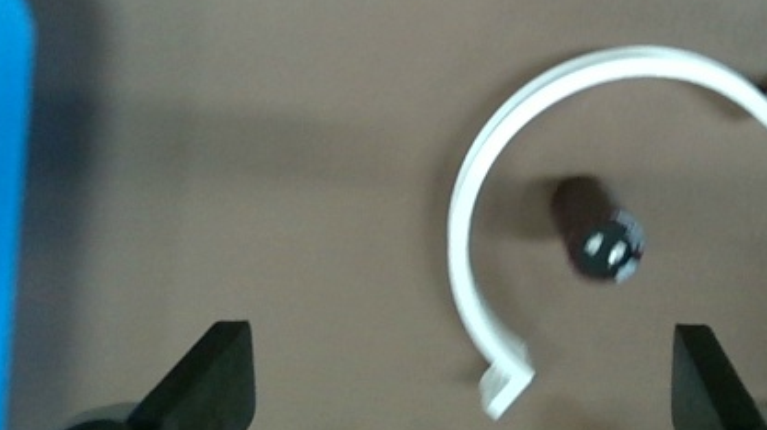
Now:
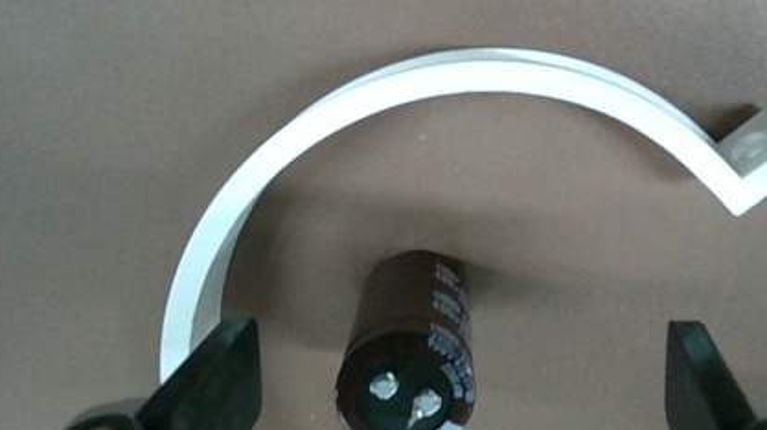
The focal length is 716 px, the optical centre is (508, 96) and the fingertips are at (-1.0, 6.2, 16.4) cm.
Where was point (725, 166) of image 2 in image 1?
out of view
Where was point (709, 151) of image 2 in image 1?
[761, 101]
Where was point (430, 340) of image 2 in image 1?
[617, 218]
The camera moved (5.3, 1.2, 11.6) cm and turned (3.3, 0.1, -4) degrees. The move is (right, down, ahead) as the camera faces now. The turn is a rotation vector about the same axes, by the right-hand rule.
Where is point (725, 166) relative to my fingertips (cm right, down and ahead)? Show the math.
In image 1: out of view, so can't triangulate
Depth by eye ≈ 16.1 cm
Right of the camera = (x - centre x) · depth / focal length = (725 - 508) · 16.1 / 716 = 4.9 cm
Down from the camera = (y - centre y) · depth / focal length = (166 - 96) · 16.1 / 716 = 1.6 cm
Offset = (right, down, depth) - fingertips = (4.9, 1.6, 16.1) - (-1.0, 6.2, 16.4) = (5.9, -4.6, -0.3) cm
Between the fingers? no
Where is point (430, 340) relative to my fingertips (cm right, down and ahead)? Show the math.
In image 1: (617, 218)
Lens distortion: small
Corrected for the turn = (617, 218) rotated by (-3.3, -0.1, 4) degrees = (607, 268)
Disparity in x = 607 - 430 = 177 px
Pixels from centre = 607 - 508 = 99 px
Depth = (focal length · move right - pixels from centre · move ahead) / disparity = (716 · 5.3 - 99 · 11.6) / 177 = (3794.8 - 1148.4) / 177 = 2646.4 / 177 = 15.0 cm
Right of the camera = (x - centre x) · depth / focal length = (430 - 508) · 15.0 / 716 = -1.6 cm
Down from the camera = (y - centre y) · depth / focal length = (340 - 96) · 15.0 / 716 = 5.1 cm
Offset = (right, down, depth) - fingertips = (-1.6, 5.1, 15.0) - (-1.0, 6.2, 16.4) = (-0.6, -1.1, -1.4) cm
Between the fingers? maybe
